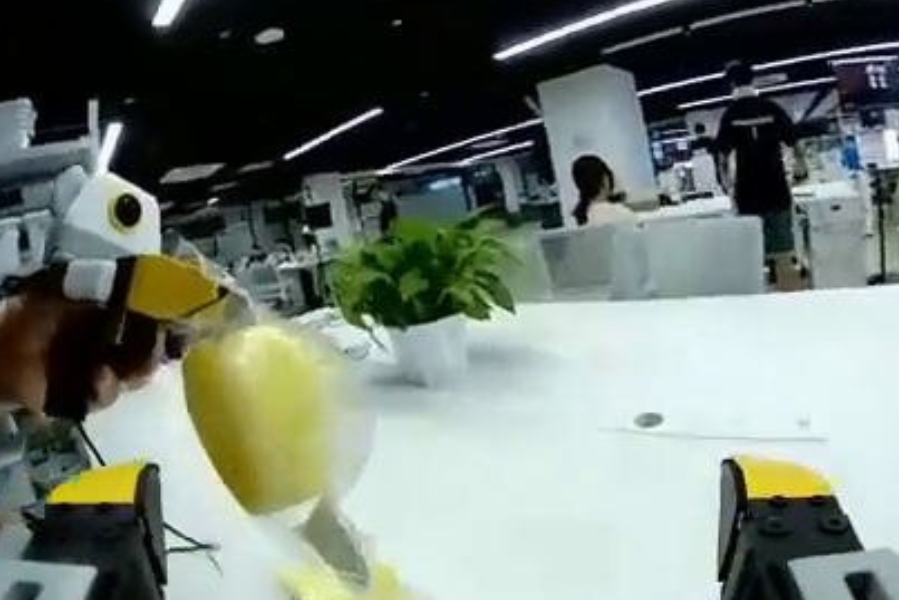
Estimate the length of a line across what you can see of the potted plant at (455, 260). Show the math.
Physical size ~ 28.7 cm
Opposite edges: (387, 329), (492, 224)
Size in pixels = sqrt((492 - 387)**2 + (329 - 224)**2) = 148 px
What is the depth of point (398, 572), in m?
0.38
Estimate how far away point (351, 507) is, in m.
0.51
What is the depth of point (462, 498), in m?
0.49
